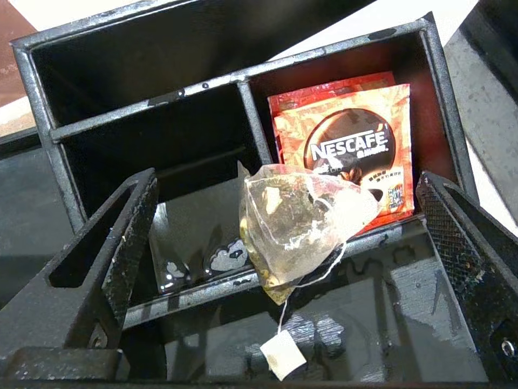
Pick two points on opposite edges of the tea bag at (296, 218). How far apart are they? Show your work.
True size ≈ 4.1 cm
Edge pixels: (256, 174), (329, 254)
Size in the image = sqrt((329 - 256)^2 + (254 - 174)^2) = 108 px
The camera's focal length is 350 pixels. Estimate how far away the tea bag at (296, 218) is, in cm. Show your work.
Depth = focal length * true size / size in the image = 350 * 4.1 / 108 = 13.3 cm
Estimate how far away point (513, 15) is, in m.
0.196
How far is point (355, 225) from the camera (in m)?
0.135
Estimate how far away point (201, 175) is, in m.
0.207
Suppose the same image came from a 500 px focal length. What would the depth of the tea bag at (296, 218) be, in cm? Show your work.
Depth = focal length * true size / size in the image = 500 * 4.1 / 108 = 19.0 cm
